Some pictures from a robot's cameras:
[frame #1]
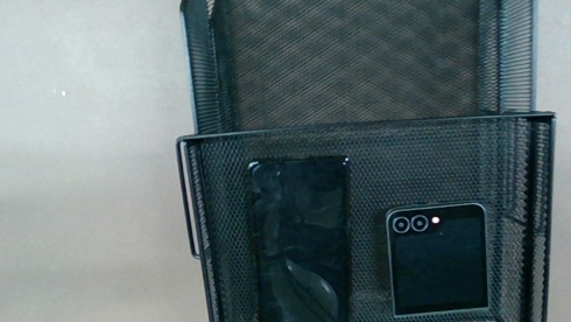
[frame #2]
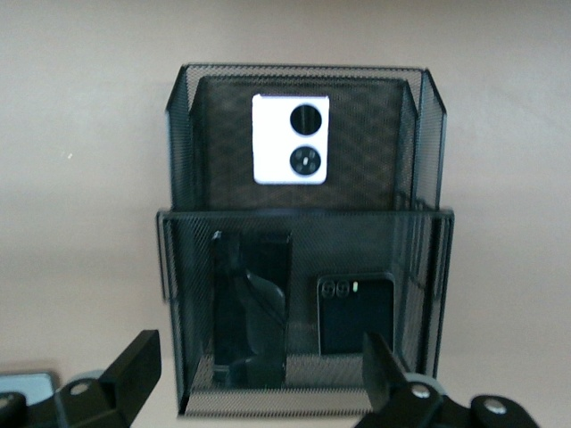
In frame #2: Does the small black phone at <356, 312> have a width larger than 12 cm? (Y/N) N
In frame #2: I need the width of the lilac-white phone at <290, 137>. Around 7.5 cm
